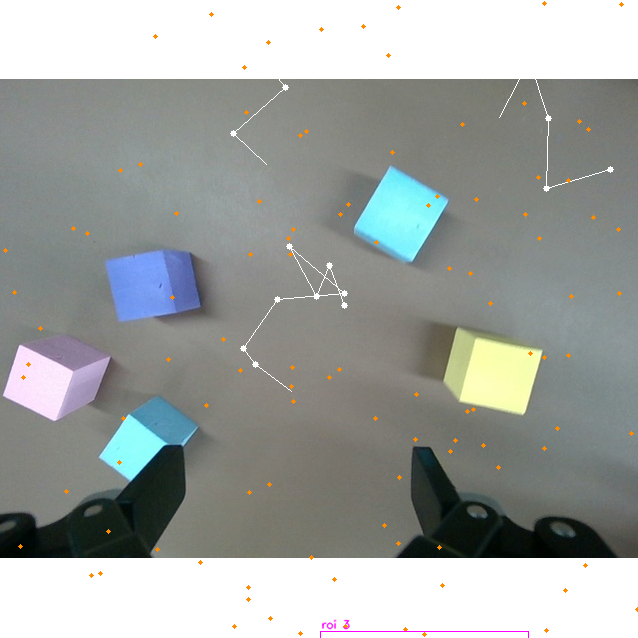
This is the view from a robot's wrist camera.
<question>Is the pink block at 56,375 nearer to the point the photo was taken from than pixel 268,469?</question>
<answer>yes</answer>
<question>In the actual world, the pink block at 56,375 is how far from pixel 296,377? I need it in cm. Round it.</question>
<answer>The distance is about 24 cm.</answer>
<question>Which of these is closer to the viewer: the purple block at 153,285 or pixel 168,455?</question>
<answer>Pixel 168,455 is in front.</answer>
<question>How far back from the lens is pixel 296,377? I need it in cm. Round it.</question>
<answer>Pixel 296,377 sits about 43 cm away.</answer>
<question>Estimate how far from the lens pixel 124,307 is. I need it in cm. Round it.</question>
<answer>Its depth is about 37 cm.</answer>
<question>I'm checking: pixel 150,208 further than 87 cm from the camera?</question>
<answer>no</answer>
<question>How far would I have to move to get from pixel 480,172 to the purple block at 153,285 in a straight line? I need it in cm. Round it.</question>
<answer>Around 34 cm, point to point.</answer>
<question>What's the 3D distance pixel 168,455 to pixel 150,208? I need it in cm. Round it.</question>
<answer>That's roughly 35 cm.</answer>
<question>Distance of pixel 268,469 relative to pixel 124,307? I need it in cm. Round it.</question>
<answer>About 24 cm, straight-line.</answer>
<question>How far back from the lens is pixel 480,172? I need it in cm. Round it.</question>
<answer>Somewhere near 38 cm.</answer>
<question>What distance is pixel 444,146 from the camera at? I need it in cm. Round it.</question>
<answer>That's 38 cm.</answer>
